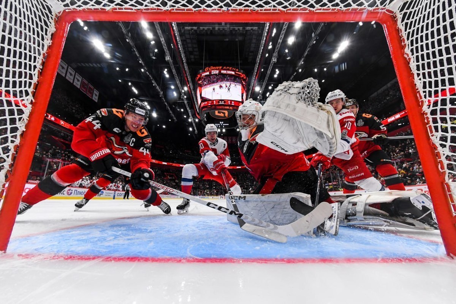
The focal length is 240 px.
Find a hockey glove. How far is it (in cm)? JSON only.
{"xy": [103, 160], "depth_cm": 209.0}
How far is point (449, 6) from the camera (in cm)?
126.1
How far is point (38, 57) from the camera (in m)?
1.312
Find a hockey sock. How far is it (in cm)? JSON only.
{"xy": [54, 183], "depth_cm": 209.2}
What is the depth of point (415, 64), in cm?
131.8
